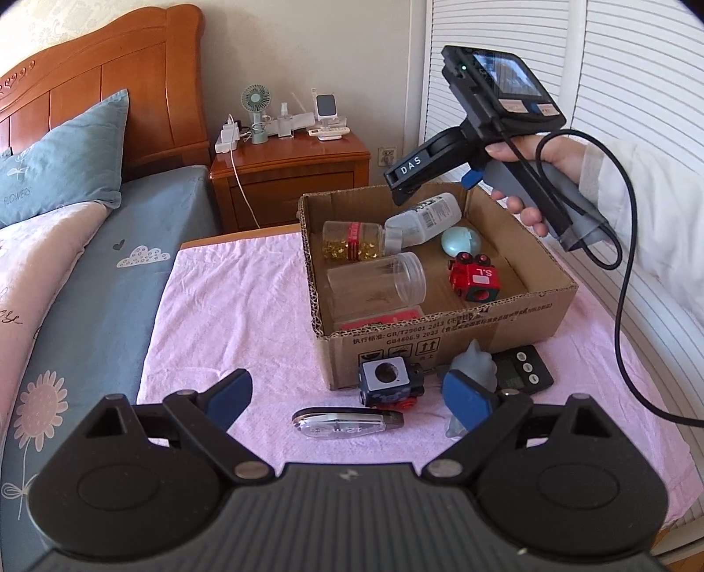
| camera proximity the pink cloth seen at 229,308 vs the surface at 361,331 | The surface at 361,331. |
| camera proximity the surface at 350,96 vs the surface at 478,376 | The surface at 478,376. |
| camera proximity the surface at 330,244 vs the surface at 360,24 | The surface at 330,244. |
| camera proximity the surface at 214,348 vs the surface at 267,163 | The surface at 214,348. |
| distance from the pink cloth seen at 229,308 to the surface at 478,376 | 27.0 cm. |
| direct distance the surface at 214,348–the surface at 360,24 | 123.9 cm. |
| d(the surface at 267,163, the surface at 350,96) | 54.1 cm. |
